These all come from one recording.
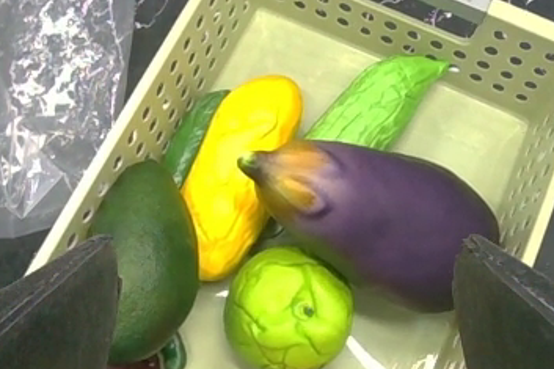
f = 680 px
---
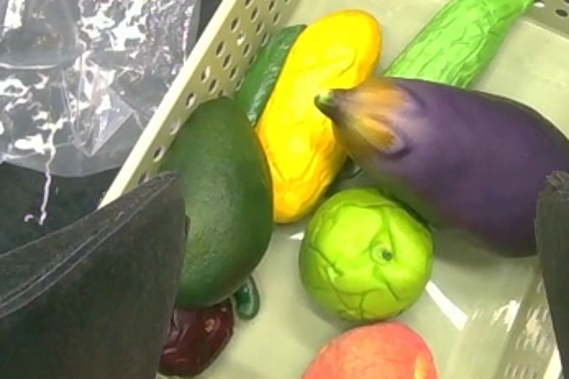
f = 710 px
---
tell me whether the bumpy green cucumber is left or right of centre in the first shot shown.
right
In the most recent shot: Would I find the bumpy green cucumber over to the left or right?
right
